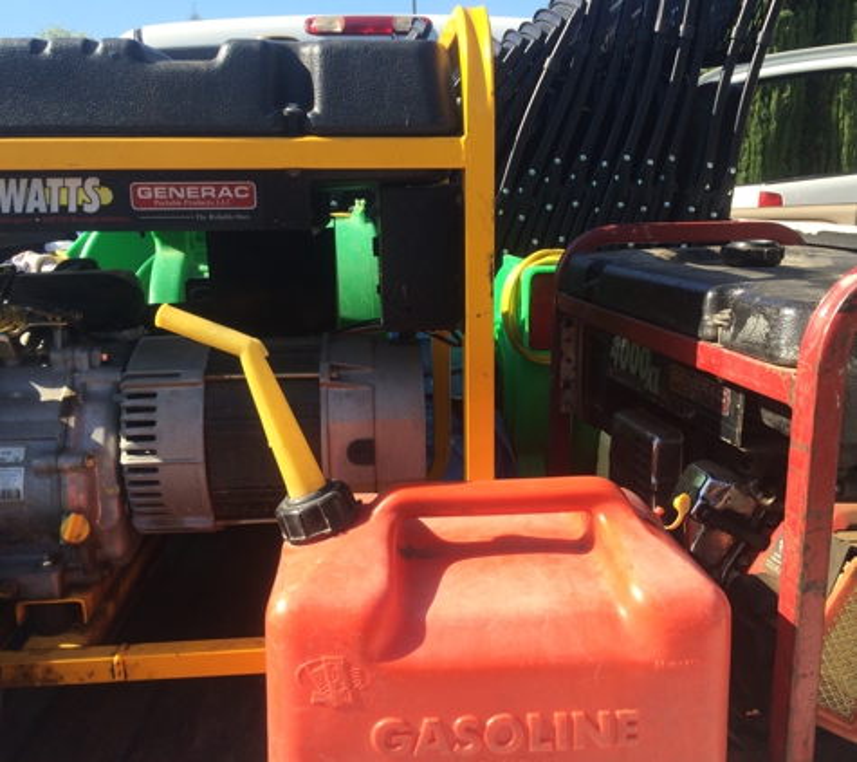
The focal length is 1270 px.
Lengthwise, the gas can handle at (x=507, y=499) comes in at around 16.1 centimeters.
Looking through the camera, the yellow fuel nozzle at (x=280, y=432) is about 77.2 centimeters away.
